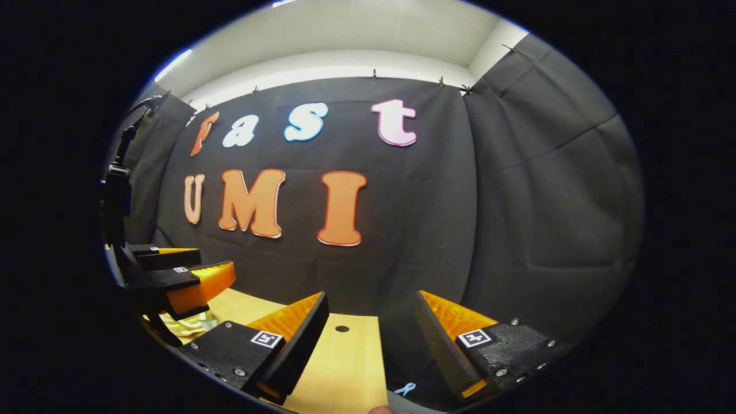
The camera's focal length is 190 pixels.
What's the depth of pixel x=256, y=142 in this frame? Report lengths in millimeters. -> 323
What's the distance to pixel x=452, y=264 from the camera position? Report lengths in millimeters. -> 295
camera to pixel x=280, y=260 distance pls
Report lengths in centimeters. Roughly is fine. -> 30
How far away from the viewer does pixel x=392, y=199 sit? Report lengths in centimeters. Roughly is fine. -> 31
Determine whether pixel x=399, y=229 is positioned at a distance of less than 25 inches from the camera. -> yes
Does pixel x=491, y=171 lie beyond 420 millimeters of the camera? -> no
